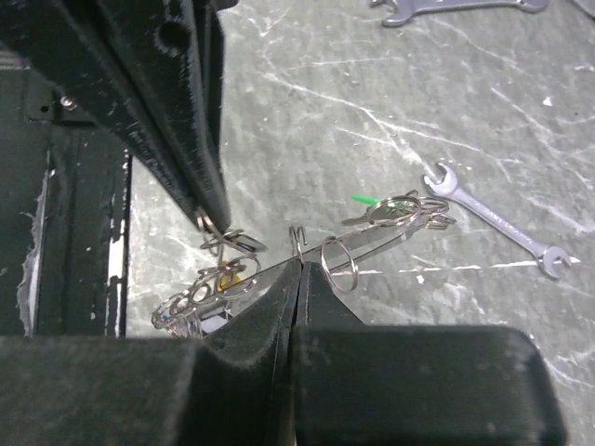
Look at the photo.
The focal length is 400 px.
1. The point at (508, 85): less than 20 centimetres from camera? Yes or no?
No
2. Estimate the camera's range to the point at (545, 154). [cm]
It's roughly 41.6 centimetres from the lens.
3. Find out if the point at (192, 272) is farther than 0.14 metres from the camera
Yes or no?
Yes
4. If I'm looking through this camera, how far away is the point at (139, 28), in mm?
94 millimetres or so.
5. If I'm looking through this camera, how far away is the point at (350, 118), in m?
0.396 metres, roughly.
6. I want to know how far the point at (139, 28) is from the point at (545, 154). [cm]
Roughly 44.3 centimetres in a straight line.
